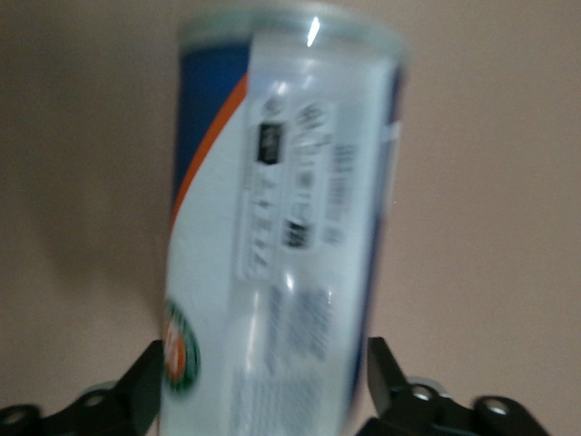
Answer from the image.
<question>Identify whichever of the spot at 83,376 and the spot at 189,140 lies farther from the camera.</question>
<answer>the spot at 83,376</answer>
<question>I want to know how far the spot at 524,50 is from the camera.</question>
<answer>~20.2 cm</answer>
<question>need distance the spot at 327,405 to the spot at 524,50</question>
<answer>~22.0 cm</answer>
<question>I want the depth gap: how far behind the spot at 373,113 is the spot at 73,285?</question>
<answer>~5.0 cm</answer>
<question>What's the z-distance of the spot at 327,405 from the camera?</question>
<answer>~11.9 cm</answer>
<question>What's the camera depth reading for the spot at 400,317?</question>
<answer>~19.7 cm</answer>
